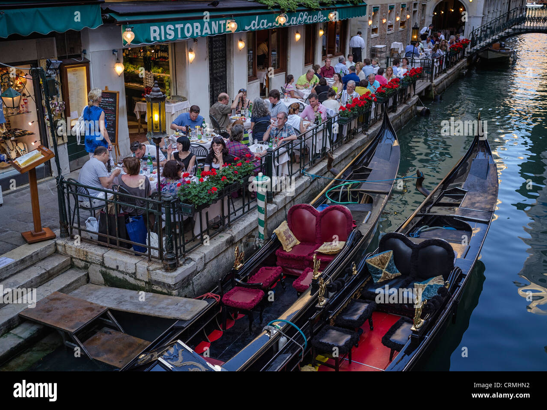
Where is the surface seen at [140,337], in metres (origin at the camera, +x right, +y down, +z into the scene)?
(-1.42, 1.42, 5.71)

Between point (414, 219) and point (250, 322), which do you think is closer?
point (250, 322)

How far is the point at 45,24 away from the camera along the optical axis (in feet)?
22.6

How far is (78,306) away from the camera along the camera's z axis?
554cm

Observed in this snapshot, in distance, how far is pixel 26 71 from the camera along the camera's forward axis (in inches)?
297

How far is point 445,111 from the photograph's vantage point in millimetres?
17974

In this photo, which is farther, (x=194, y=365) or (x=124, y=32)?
(x=124, y=32)

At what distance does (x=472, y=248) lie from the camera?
6.90 m

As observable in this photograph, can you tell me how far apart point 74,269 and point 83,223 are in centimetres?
70

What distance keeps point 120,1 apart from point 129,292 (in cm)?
544

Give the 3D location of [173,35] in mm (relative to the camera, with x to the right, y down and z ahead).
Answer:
(-1721, -2923, 9197)

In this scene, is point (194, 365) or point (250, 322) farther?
point (250, 322)

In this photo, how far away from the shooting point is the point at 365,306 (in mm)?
5504

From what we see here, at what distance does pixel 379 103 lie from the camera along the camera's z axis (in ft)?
42.6

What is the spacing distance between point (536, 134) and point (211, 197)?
41.2ft

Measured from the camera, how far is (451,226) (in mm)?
7803

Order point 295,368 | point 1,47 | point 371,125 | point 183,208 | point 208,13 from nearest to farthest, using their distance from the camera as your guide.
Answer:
point 295,368 < point 183,208 < point 1,47 < point 208,13 < point 371,125

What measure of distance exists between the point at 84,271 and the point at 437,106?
15.4m

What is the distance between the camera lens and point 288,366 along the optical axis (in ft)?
15.3

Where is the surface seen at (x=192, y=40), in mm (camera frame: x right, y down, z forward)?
(-1617, -3275, 10604)

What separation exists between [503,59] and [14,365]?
28775mm

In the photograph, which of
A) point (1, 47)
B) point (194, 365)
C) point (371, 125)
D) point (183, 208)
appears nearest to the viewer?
point (194, 365)
